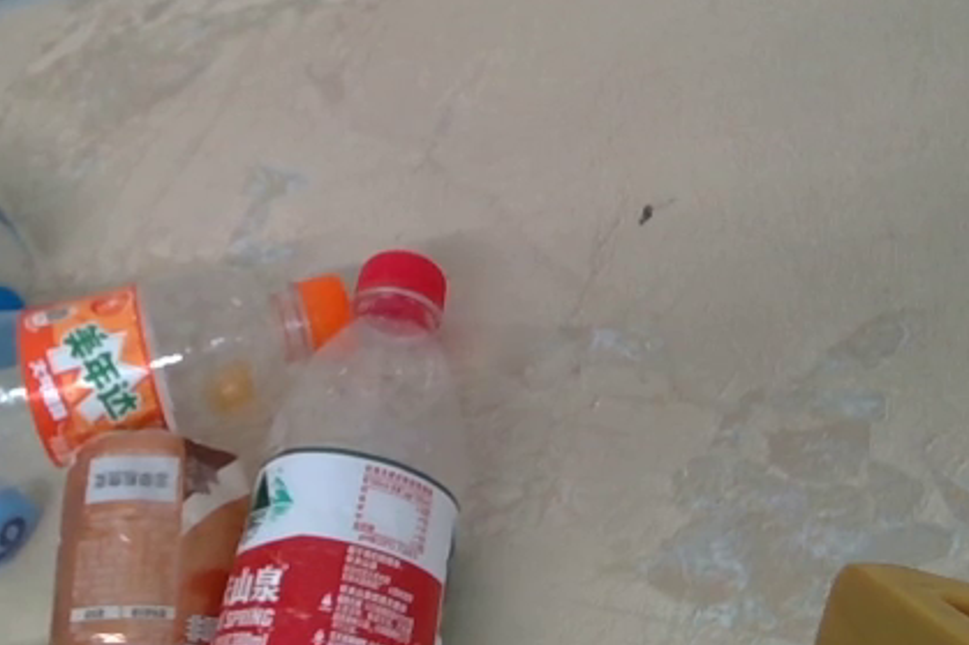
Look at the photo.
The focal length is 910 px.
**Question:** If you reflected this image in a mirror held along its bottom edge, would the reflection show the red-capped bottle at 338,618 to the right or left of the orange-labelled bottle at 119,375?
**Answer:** right

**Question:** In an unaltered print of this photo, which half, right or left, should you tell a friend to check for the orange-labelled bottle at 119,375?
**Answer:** left

